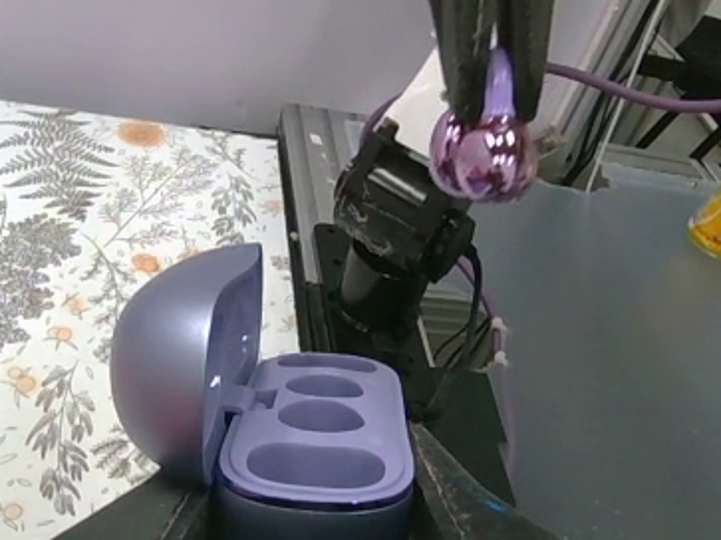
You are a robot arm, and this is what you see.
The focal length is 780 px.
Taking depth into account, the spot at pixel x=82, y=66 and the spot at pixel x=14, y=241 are 23.0 cm apart.
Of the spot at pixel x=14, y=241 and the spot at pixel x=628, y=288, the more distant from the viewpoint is the spot at pixel x=628, y=288.
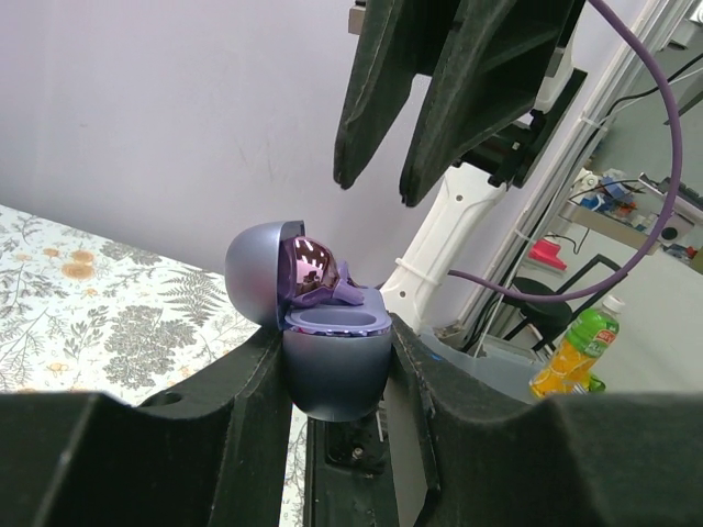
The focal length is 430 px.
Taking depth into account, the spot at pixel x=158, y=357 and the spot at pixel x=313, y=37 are 48.9 cm apart.
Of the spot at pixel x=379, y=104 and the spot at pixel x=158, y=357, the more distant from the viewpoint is the spot at pixel x=158, y=357.
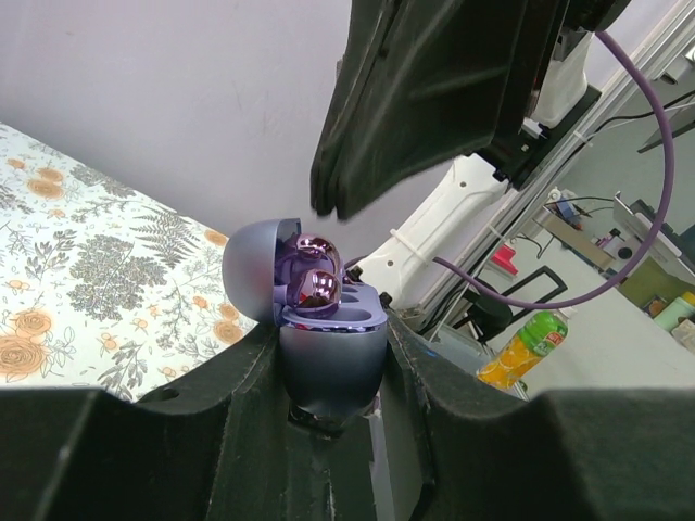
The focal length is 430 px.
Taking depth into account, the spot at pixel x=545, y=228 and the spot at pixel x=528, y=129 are 35.3 cm apart.
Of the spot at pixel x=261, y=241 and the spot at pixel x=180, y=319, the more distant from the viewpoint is the spot at pixel x=180, y=319.
